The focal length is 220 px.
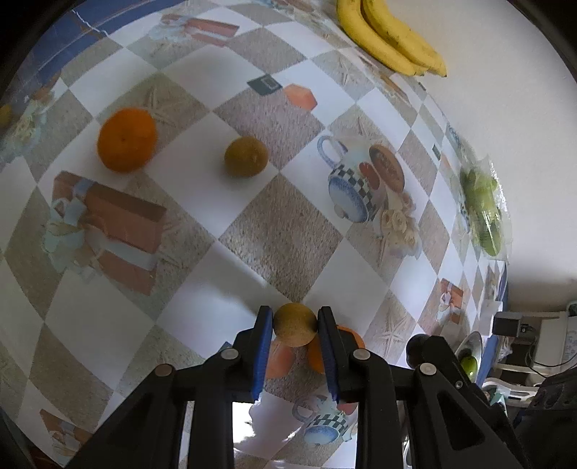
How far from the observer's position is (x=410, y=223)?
7.79 inches

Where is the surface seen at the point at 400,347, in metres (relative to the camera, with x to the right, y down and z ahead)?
(0.108, 0.093, 0.190)

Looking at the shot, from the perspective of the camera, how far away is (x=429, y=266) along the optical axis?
0.212 metres

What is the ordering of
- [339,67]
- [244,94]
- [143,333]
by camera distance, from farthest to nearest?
[339,67] → [244,94] → [143,333]

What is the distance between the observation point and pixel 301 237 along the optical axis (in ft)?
0.483

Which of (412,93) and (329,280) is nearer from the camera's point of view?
(329,280)

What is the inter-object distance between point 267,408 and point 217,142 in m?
0.184

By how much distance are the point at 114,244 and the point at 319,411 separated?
0.621ft

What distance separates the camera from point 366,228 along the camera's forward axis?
17.2cm

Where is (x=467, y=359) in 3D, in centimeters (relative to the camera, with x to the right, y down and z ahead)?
(29.2, 17.5, 25.2)

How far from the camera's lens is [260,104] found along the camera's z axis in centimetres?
13.7

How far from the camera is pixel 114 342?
0.092m

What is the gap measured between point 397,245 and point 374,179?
64mm

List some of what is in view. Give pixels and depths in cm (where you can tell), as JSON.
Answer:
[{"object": "small round brownish-yellow fruit", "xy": [295, 329], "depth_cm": 11.6}, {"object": "round orange mandarin", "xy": [317, 356]}, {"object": "checkered tablecloth", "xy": [281, 224], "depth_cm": 14.1}]

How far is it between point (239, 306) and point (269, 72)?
0.186m

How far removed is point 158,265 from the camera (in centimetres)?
10.8

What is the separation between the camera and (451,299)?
239mm

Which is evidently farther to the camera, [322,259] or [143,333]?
[322,259]
